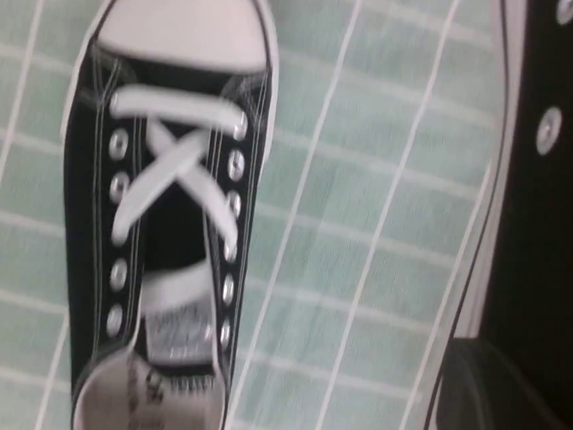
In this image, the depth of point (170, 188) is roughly 23.2cm.
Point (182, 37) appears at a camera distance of 24.4cm.
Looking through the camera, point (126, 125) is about 24.0cm away.
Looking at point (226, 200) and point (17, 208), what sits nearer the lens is point (226, 200).
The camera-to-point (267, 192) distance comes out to 31.1cm.
